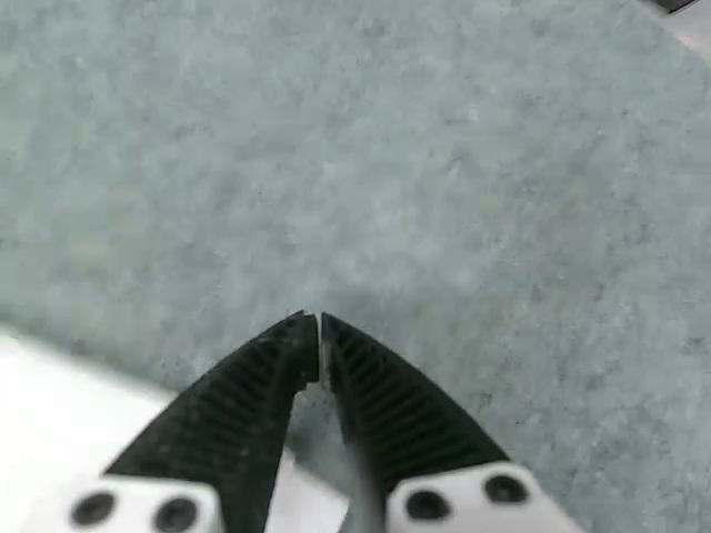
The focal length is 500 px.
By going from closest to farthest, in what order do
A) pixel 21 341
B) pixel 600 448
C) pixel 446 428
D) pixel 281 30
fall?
pixel 446 428 < pixel 21 341 < pixel 281 30 < pixel 600 448

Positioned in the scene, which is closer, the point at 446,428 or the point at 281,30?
the point at 446,428

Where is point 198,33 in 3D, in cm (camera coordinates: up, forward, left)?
(6.5, 14.4, 4.3)

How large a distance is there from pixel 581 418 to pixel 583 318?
34mm

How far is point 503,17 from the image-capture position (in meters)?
0.17

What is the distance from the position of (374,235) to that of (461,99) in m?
0.06

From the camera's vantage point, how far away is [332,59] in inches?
6.09

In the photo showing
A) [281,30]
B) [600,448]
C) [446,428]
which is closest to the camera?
[446,428]

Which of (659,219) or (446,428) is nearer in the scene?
(446,428)

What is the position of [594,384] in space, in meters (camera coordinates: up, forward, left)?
(-0.043, 0.176, -0.085)

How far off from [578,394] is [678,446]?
0.05m

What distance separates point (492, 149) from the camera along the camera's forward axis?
6.64 inches

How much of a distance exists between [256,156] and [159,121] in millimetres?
28

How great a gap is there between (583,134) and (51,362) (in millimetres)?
181

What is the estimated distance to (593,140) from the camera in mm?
180

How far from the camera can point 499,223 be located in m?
0.17

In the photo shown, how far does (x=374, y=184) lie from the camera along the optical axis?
15.7cm

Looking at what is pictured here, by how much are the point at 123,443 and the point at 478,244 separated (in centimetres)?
12.0

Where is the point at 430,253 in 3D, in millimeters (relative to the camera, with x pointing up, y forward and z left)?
(2, 161, -26)

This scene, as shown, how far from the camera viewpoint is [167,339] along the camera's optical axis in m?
0.14

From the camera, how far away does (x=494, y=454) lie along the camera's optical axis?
0.283 feet

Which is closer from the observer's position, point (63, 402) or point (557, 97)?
point (63, 402)

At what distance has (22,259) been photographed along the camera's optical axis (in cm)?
13.0
